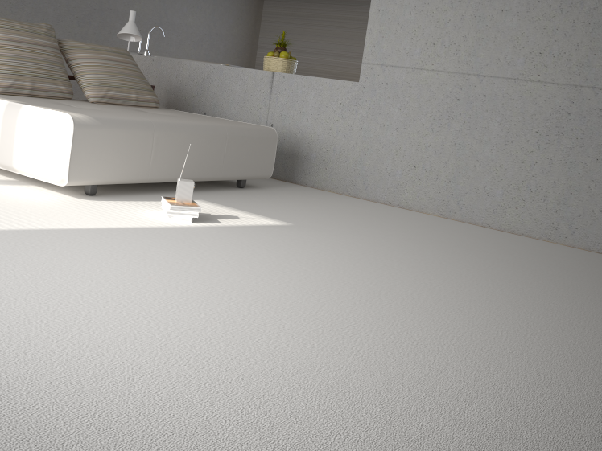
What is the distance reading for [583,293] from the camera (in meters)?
3.85

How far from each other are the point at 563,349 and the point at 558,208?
9.03 ft

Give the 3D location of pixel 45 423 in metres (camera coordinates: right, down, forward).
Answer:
(-0.59, 0.45, 1.70)

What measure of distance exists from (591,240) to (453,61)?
5.72 ft

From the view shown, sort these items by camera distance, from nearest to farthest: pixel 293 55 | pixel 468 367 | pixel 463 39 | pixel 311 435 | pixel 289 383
pixel 311 435 → pixel 289 383 → pixel 468 367 → pixel 463 39 → pixel 293 55

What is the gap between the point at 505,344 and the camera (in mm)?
2790

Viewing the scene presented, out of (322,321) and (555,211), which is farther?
(555,211)

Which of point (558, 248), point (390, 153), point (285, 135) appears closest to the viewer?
point (558, 248)

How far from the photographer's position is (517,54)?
5416 mm

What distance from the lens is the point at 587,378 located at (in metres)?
2.55

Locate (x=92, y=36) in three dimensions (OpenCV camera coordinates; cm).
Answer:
(-269, -243, 896)

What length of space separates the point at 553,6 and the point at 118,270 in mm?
3939

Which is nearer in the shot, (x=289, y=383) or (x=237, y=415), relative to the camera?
(x=237, y=415)

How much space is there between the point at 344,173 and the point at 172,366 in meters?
4.39

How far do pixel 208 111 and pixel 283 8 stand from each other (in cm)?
495

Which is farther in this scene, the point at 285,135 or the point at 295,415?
the point at 285,135

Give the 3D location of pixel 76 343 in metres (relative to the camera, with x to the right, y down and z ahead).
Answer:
(-0.67, 0.35, 2.18)

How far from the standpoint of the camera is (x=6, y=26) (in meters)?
5.29

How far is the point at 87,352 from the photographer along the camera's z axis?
213 cm

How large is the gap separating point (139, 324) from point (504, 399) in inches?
46.6

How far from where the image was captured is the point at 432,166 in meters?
5.88

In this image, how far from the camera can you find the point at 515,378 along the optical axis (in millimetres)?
2447

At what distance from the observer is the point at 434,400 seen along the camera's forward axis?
2163mm
